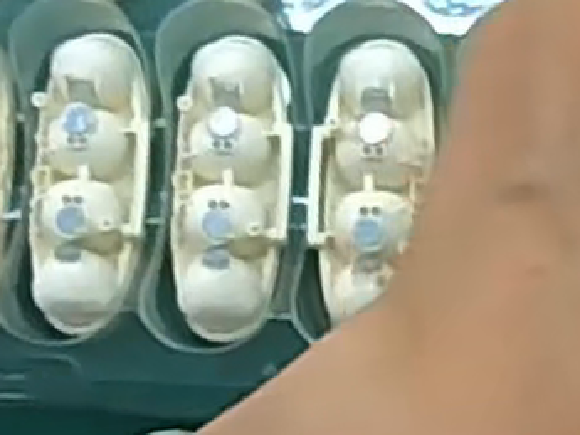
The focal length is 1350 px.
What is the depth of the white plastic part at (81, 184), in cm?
28.8
